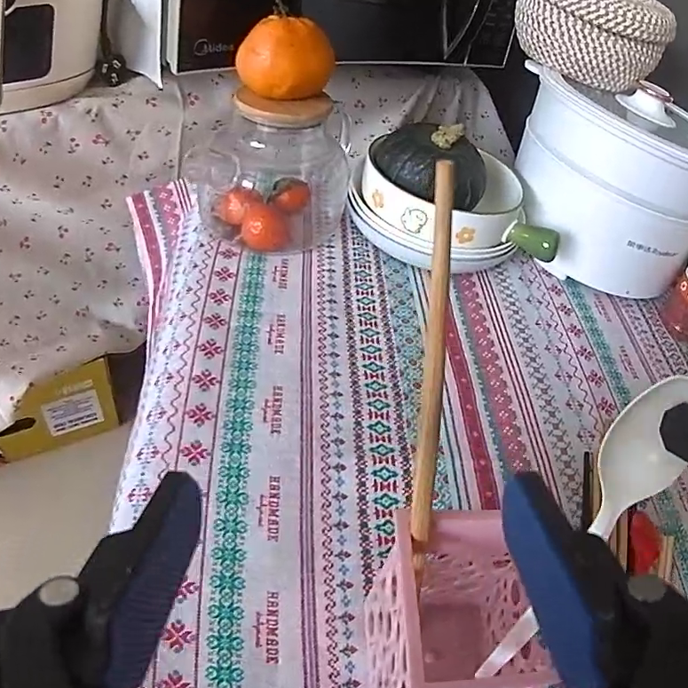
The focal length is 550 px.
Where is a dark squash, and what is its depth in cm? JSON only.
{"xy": [406, 155], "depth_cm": 43.6}
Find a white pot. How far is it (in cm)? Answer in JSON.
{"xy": [628, 248], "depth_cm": 45.5}
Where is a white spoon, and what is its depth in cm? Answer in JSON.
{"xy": [637, 468], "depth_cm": 17.4}
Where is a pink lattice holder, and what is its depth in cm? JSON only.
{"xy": [410, 648], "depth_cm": 16.5}
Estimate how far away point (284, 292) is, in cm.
43.1
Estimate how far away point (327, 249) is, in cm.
48.4
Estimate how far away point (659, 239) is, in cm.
44.2
